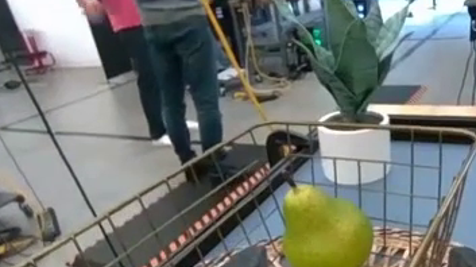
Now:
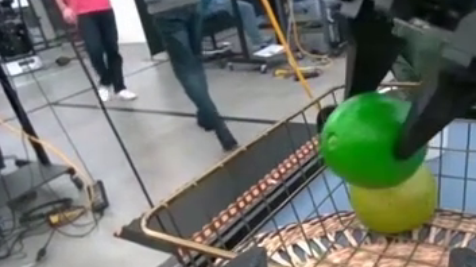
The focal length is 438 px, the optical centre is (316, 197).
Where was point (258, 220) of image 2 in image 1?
[208, 243]
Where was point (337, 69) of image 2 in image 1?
[296, 91]
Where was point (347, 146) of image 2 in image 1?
moved
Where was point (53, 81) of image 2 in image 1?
[0, 105]
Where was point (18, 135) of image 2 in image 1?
out of view
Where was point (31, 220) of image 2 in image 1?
out of view
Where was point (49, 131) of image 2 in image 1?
out of view
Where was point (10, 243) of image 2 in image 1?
out of view
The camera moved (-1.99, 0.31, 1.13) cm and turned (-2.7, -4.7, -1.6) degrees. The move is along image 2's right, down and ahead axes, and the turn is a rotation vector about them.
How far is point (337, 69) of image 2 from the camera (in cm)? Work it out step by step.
Match in image 1: (296, 91)
Lens distortion: small
Corrected for the turn = (296, 91) rotated by (2.7, 4.7, 1.6) degrees = (335, 69)
Parallax in x = 335 - 337 = -2 px, too small to triangulate
Depth ≈ 388.1 cm
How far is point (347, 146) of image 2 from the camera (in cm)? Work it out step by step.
Match in image 1: it moved, so can't triangulate
Depth ≈ 29.6 cm
